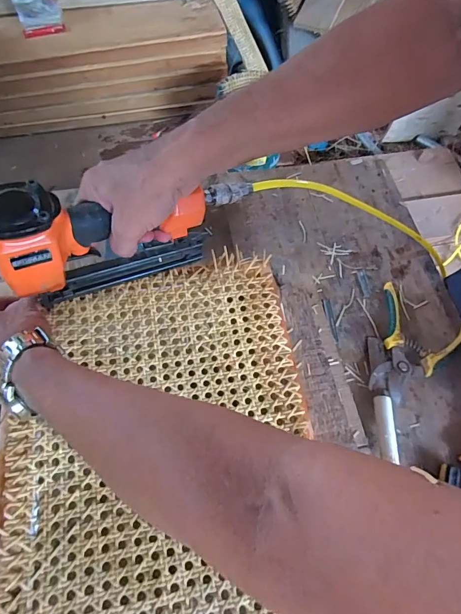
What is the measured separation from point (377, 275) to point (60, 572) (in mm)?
558

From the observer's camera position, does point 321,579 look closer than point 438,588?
No

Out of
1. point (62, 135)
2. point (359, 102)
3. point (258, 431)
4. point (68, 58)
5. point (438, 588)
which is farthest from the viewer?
point (62, 135)

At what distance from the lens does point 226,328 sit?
1.495 feet

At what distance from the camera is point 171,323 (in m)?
0.453

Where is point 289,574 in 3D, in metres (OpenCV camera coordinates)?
(0.024, 0.111, 0.169)

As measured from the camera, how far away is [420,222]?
163.7 cm

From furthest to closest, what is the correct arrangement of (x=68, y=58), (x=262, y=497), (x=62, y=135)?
(x=62, y=135), (x=68, y=58), (x=262, y=497)

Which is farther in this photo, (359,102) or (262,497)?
(359,102)

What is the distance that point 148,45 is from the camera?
1.549 m

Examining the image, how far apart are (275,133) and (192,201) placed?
0.107 meters

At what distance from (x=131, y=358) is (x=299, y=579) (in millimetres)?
307

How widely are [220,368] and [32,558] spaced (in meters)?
0.235

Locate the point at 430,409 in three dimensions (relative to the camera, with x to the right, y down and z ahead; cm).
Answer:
(27.7, 14.1, 55.1)

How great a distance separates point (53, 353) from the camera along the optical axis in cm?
31.7

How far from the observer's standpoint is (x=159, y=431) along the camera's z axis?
231 millimetres

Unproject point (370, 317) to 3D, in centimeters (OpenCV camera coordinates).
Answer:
(21.7, 1.6, 60.8)

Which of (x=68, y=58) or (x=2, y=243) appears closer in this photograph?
(x=2, y=243)

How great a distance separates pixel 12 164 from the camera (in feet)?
5.246

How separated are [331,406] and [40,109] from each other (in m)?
1.782

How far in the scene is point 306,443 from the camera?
0.720 feet

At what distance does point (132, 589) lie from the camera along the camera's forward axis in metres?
0.348

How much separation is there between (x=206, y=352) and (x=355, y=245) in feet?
1.179
